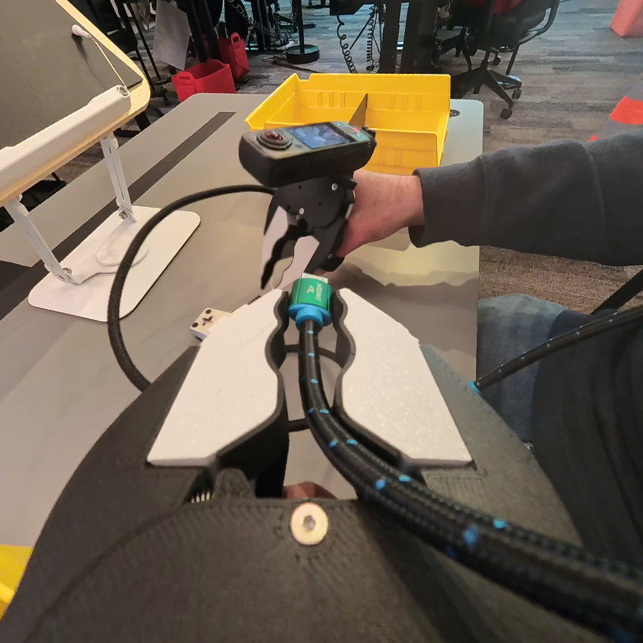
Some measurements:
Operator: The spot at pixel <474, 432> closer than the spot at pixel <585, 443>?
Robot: Yes.
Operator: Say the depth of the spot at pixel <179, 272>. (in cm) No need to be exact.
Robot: About 41 cm.
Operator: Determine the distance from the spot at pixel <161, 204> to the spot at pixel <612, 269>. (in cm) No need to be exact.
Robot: About 168 cm.
